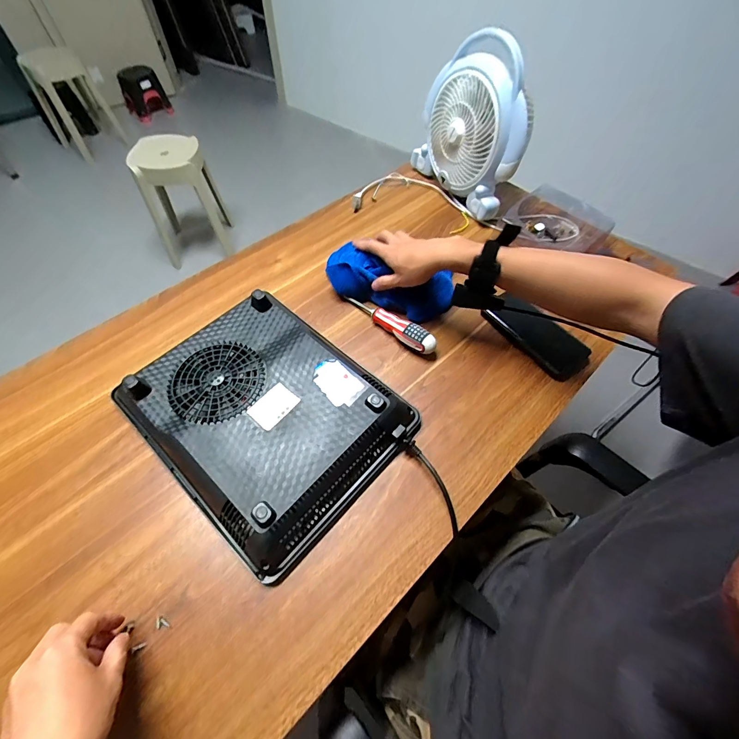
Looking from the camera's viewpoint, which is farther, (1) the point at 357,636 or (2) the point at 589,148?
(2) the point at 589,148

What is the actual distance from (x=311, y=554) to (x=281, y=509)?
0.232ft

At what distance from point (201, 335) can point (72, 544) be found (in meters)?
0.29

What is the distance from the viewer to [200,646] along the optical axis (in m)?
0.36

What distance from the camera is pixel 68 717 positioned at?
25.2cm

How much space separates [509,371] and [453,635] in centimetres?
36.9

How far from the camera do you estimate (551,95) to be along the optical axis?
64.4 centimetres

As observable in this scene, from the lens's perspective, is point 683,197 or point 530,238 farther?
point 683,197

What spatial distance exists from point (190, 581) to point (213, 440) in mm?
153

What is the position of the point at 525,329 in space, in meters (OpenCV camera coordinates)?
(0.252, -0.065, 0.584)

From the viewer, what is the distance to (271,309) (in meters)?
0.55

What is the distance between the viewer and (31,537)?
41.4cm

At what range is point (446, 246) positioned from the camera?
478mm

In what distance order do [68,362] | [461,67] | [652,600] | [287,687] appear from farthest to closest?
[461,67] → [68,362] → [287,687] → [652,600]

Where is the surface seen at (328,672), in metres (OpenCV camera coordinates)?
(-0.041, 0.301, 0.359)

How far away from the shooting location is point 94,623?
322mm

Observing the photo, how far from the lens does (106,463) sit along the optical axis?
0.46 m

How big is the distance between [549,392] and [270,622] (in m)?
0.46

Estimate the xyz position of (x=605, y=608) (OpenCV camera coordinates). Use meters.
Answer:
(0.160, 0.162, 0.244)

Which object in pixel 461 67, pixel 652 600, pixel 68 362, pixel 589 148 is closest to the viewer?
pixel 652 600

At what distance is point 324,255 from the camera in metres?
0.66

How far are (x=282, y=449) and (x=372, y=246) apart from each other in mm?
332
